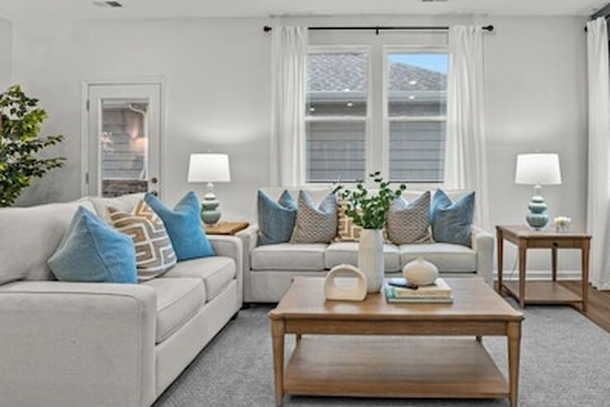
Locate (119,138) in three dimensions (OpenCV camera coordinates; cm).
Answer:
(-188, -68, 546)

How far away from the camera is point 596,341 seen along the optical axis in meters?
3.10

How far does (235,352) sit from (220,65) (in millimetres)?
3072

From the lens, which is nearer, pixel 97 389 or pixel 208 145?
pixel 97 389

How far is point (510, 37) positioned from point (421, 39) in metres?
0.89

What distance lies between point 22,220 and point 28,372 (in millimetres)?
672

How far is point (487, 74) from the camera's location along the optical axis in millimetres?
4804

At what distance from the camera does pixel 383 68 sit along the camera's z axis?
494 centimetres

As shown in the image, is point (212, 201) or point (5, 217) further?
point (212, 201)

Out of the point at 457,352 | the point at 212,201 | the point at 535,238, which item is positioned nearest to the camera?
the point at 457,352

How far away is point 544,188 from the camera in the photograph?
15.8 feet

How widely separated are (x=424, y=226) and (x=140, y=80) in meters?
3.23

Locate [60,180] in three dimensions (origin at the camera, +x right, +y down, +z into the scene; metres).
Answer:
(-2.49, -0.26, 5.60)

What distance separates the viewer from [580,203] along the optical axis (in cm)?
477

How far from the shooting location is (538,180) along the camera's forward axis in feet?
13.5

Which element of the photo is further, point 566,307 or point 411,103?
point 411,103

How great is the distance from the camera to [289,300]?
8.42 feet

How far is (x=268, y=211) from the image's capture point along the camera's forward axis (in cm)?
425

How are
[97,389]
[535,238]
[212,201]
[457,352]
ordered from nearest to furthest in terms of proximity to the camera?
[97,389] < [457,352] < [535,238] < [212,201]

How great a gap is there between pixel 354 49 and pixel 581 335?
10.6ft

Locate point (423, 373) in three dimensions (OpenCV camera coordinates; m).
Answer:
(0.57, 0.80, 2.45)

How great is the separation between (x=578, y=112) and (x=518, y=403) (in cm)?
345

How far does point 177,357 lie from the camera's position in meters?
2.57
